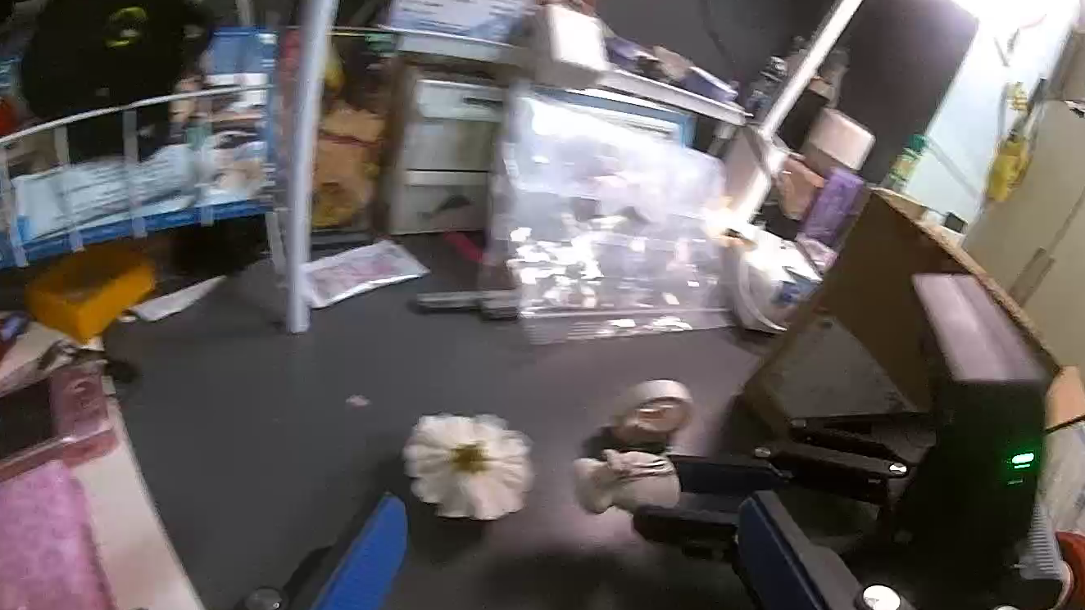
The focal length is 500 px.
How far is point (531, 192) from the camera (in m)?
0.316
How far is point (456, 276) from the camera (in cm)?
34.8
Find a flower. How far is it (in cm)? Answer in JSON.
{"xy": [467, 467], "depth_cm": 21.3}
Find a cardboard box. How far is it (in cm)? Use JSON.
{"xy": [850, 352], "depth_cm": 27.5}
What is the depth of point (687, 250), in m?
0.414
